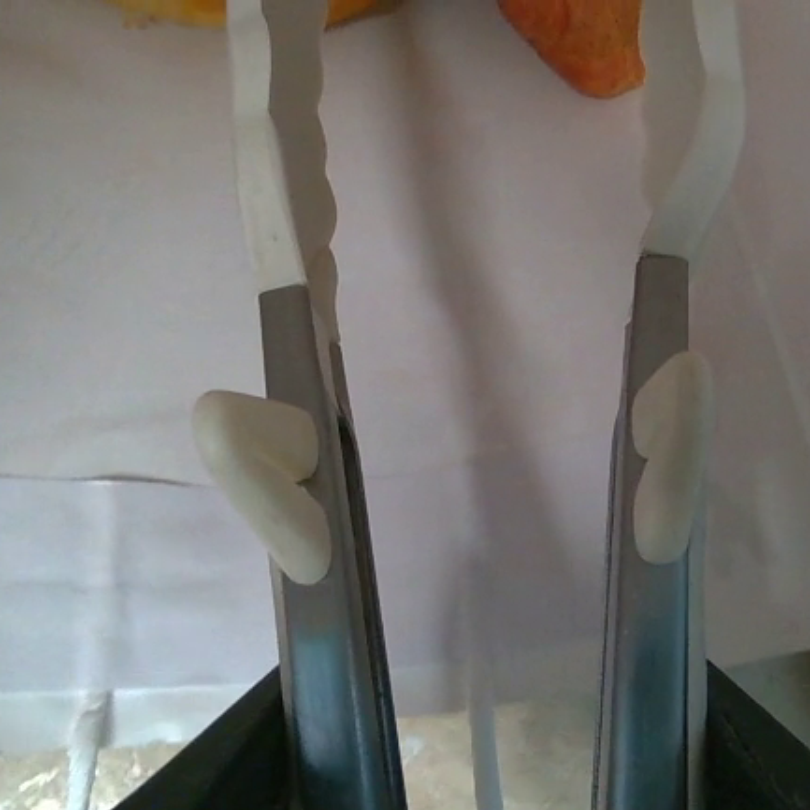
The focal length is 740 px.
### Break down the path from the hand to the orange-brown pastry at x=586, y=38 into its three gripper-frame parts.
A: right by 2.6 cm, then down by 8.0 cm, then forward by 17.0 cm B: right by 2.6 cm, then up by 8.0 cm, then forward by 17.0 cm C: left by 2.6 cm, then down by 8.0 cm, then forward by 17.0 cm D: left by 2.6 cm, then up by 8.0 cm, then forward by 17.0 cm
B: right by 2.6 cm, then up by 8.0 cm, then forward by 17.0 cm

